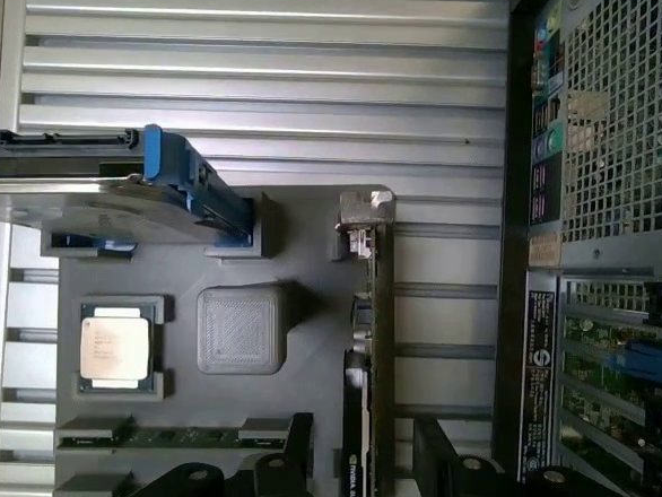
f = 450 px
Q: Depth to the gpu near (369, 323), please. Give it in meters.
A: 0.217 m
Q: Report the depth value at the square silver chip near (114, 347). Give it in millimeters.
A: 271 mm
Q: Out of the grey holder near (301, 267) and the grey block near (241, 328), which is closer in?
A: the grey block
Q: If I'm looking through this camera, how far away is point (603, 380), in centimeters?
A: 26.0 cm
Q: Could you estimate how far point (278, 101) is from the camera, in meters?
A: 0.302 m
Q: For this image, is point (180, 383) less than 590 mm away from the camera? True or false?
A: true
